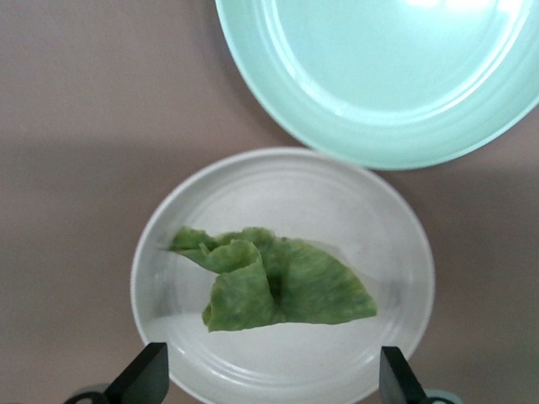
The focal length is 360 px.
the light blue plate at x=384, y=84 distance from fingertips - 16.2 centimetres.
